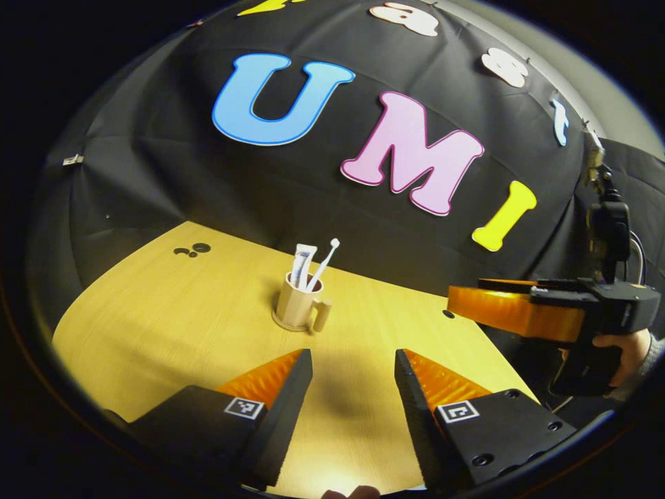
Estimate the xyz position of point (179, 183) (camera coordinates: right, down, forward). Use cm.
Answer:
(-48.8, -23.5, 54.9)

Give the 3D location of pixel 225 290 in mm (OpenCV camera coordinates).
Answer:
(-250, 103, 464)

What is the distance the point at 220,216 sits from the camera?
2.168 ft

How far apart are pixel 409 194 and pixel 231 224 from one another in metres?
0.575

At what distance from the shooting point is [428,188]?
583 millimetres

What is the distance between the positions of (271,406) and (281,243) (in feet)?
2.222

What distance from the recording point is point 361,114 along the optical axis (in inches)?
18.86

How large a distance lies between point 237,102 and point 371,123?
37.4cm

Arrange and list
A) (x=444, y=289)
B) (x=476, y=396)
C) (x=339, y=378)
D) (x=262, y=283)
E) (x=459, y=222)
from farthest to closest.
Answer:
(x=444, y=289)
(x=459, y=222)
(x=262, y=283)
(x=339, y=378)
(x=476, y=396)

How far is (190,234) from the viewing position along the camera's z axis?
0.607 metres

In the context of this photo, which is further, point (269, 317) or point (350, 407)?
point (269, 317)

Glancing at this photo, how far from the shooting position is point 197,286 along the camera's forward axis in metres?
0.431

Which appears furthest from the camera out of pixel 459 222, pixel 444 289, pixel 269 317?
pixel 444 289

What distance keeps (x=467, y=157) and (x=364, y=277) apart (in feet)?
1.919

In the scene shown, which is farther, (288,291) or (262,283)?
(262,283)

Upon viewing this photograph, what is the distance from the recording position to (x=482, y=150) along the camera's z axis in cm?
50.6

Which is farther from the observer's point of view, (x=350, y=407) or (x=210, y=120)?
(x=210, y=120)

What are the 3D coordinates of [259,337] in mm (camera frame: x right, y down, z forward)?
(-143, 187, 375)

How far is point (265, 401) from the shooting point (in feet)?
0.250

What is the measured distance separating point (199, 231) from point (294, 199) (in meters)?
0.344

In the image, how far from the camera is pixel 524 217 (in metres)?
0.598

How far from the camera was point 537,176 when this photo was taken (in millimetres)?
516

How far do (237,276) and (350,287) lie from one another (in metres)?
0.346
